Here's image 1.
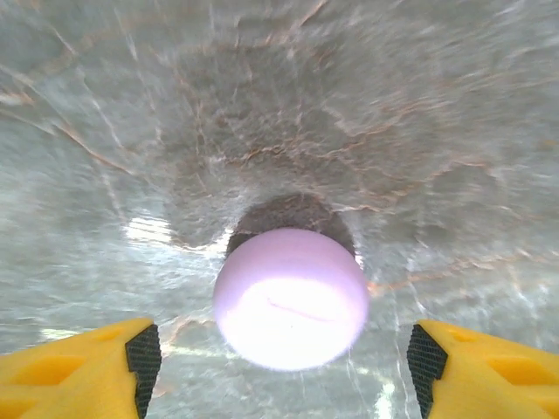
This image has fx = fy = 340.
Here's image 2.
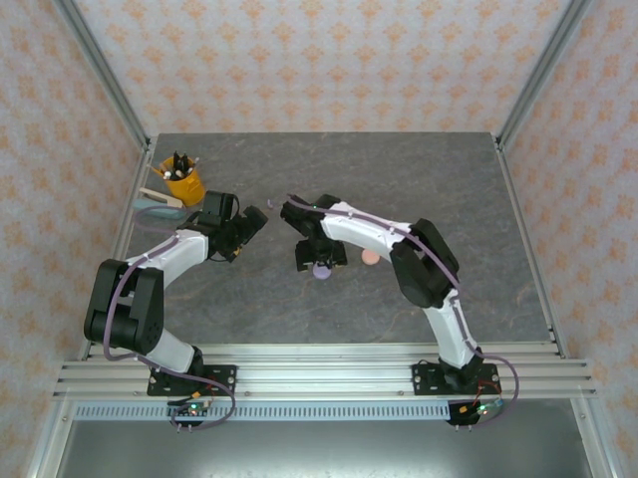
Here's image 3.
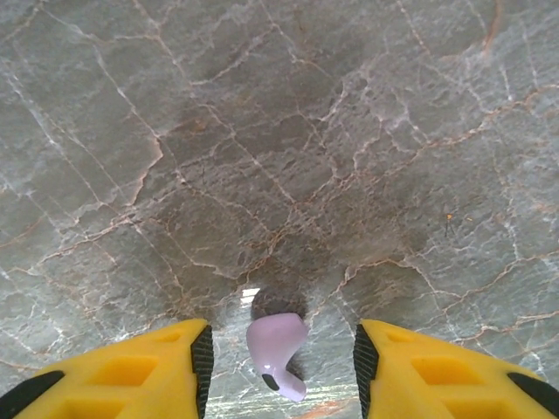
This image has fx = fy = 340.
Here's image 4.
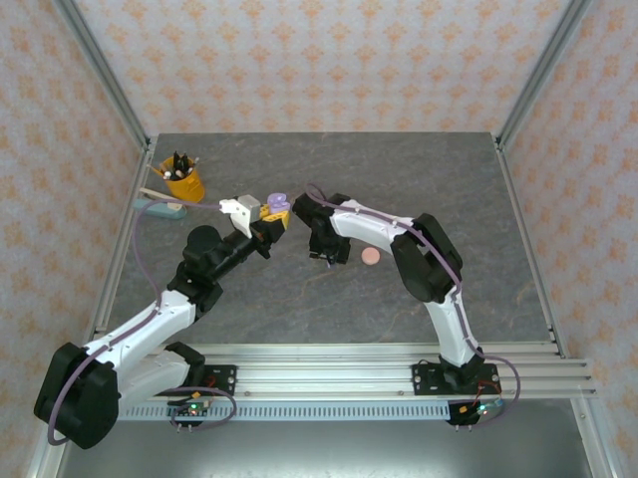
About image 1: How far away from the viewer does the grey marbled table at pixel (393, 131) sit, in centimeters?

Around 9.9 centimeters.

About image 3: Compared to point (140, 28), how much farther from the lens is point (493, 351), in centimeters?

I'd say 2.7 centimeters.

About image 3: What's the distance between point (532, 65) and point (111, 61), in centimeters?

It comes to 9.2 centimeters.

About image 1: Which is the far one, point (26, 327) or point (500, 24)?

I'd go with point (26, 327).

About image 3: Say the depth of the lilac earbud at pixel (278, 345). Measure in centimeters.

It's 8.9 centimeters away.

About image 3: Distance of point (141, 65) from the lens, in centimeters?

Roughly 7.5 centimeters.

